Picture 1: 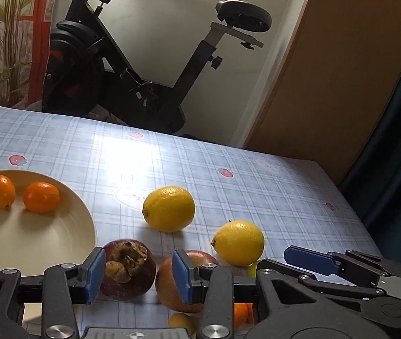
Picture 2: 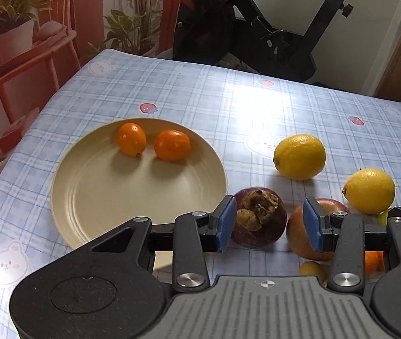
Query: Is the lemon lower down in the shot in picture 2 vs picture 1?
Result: No
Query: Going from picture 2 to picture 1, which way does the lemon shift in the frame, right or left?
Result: Left
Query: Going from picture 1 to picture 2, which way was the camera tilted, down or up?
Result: Down
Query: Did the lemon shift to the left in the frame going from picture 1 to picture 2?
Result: No
